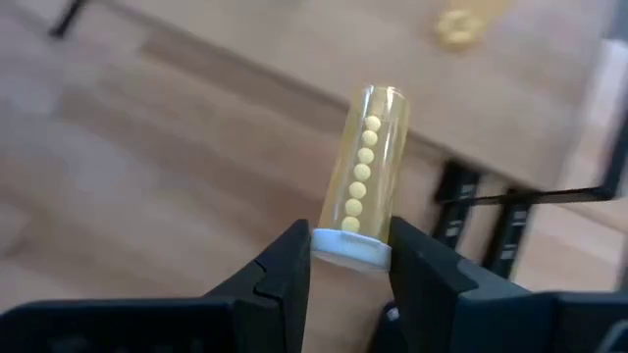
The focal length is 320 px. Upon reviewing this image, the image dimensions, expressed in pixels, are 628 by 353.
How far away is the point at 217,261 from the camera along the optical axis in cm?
28.9

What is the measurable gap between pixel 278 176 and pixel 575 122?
0.224 meters

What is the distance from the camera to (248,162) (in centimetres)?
30.3

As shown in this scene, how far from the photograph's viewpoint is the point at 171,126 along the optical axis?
302 millimetres

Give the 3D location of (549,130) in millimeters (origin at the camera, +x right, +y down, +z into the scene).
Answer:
(123, -25, 168)

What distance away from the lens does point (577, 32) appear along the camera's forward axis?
0.176 m

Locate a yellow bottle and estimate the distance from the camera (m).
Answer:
(371, 161), 0.099 m

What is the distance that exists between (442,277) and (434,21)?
0.504 ft

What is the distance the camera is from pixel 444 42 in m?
0.168

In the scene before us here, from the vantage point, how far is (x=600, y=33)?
0.177m

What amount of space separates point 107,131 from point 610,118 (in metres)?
0.511

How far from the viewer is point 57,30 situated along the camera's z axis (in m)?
0.306

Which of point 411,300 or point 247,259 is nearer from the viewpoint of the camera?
point 411,300

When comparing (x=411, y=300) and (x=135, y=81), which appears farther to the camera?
(x=135, y=81)

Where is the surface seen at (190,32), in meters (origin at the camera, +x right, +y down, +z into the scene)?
(-0.066, -0.074, 0.162)

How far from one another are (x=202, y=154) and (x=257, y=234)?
0.092 meters

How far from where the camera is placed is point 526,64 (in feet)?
0.563
